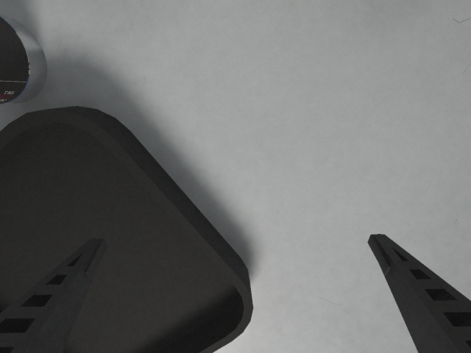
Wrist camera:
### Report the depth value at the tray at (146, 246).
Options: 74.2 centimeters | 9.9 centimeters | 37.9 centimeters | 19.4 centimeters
19.4 centimeters

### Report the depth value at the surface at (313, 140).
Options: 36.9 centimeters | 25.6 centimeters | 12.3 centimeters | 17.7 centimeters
17.7 centimeters

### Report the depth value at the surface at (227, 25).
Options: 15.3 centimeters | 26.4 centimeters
15.3 centimeters

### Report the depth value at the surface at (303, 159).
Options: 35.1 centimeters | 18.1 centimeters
18.1 centimeters

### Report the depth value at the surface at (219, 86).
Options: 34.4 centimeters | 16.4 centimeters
16.4 centimeters

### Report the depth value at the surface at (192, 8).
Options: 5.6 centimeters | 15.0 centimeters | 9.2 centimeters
15.0 centimeters

